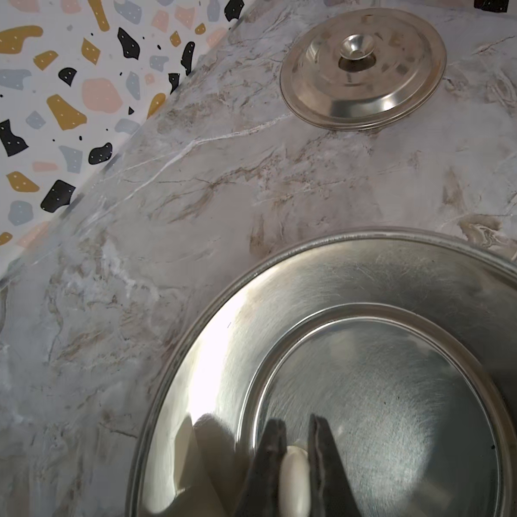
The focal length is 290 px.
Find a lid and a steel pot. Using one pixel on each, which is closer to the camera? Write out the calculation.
Lid: pixel (362, 69), depth ≈ 44.9 cm
Steel pot: pixel (491, 408), depth ≈ 27.1 cm
Compare the depths: 27.1 < 44.9
Closer to the camera: steel pot
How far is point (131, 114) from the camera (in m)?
0.521
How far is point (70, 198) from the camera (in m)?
0.497
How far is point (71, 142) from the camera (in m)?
0.469
